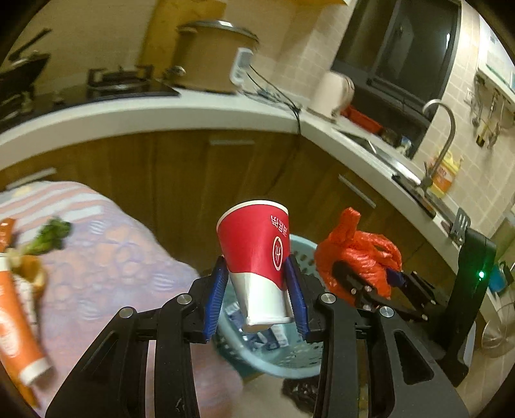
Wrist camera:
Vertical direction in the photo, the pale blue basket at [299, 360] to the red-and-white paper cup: up.
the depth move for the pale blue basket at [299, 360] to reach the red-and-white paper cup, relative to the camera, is closer
